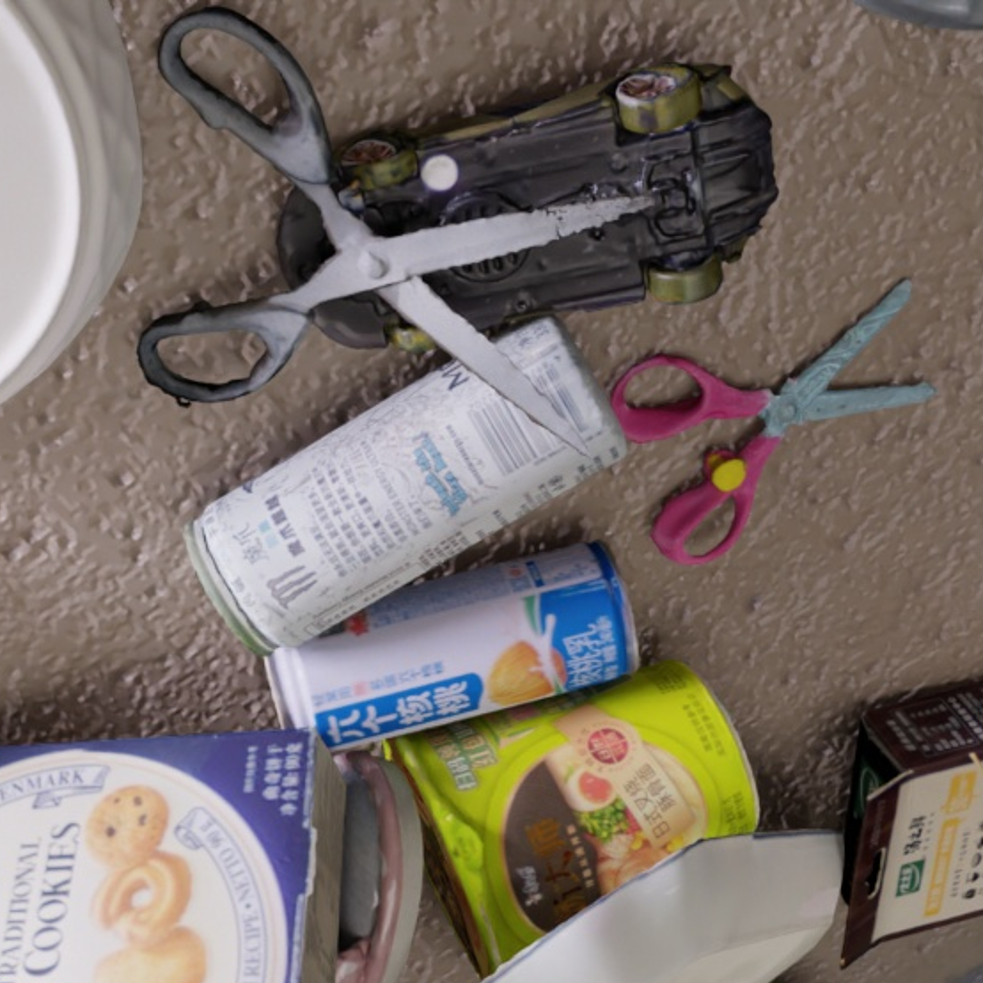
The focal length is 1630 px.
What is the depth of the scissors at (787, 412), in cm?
59.7
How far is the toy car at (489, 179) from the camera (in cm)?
51.1
